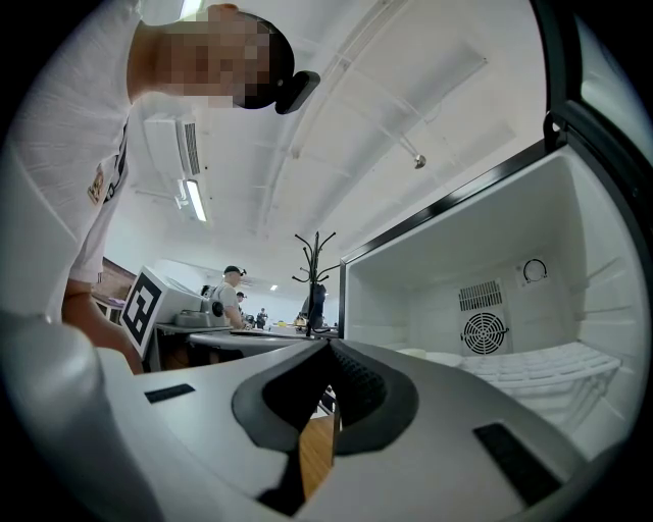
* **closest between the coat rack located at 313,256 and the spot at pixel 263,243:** The coat rack located at 313,256.
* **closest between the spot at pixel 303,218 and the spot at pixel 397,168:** The spot at pixel 397,168.
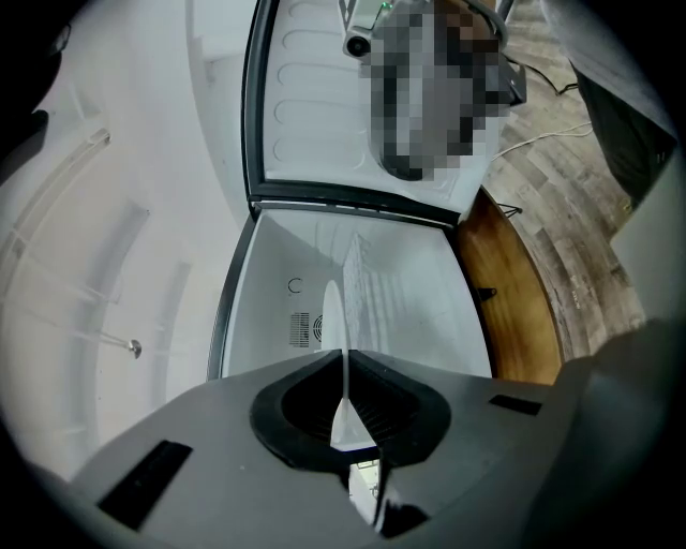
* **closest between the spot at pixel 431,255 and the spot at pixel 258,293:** The spot at pixel 258,293.
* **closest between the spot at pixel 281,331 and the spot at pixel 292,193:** The spot at pixel 292,193.
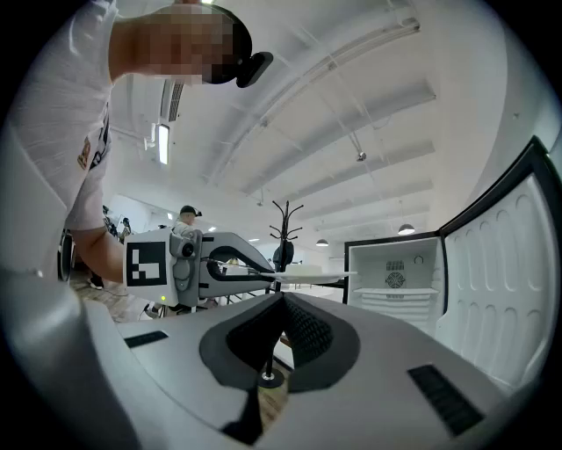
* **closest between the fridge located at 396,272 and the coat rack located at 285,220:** The fridge.
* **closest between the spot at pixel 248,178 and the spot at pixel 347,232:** The spot at pixel 248,178.
